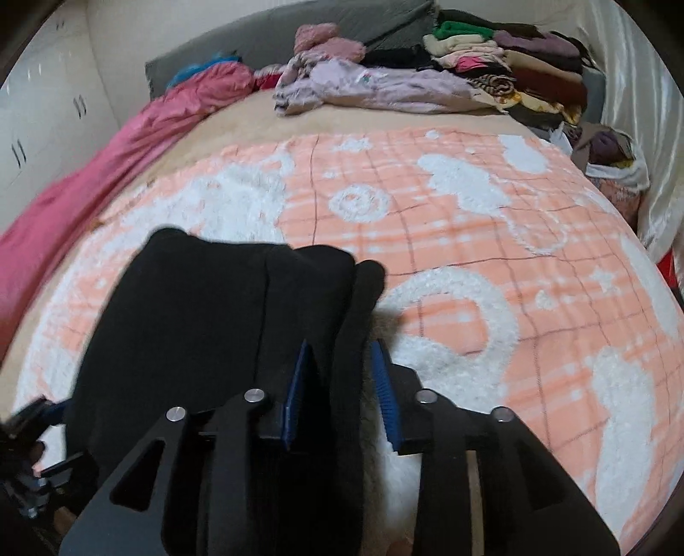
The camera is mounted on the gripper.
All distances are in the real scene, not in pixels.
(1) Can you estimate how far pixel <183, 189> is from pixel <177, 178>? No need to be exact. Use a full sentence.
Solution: Measured in 3D, the distance from pixel <177, 178> to pixel <183, 189> is 10 cm.
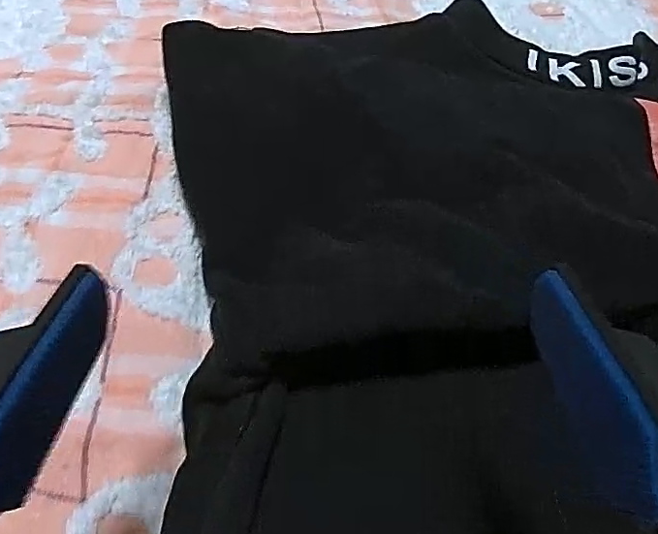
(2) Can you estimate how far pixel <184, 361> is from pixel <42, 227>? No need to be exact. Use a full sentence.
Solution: Measured in 3D, the distance from pixel <42, 227> to pixel <184, 361> is 8 cm.
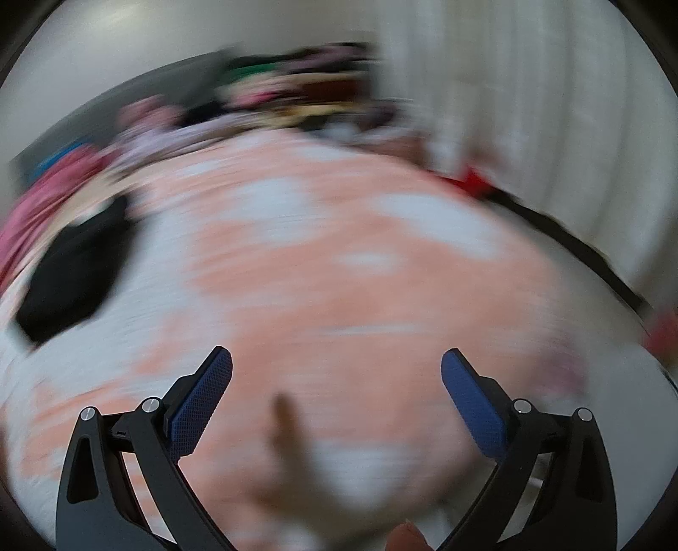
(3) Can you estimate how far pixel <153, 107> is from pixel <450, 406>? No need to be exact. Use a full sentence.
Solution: Measured in 3D, the distance from pixel <450, 406> to pixel <153, 107> is 207 cm.
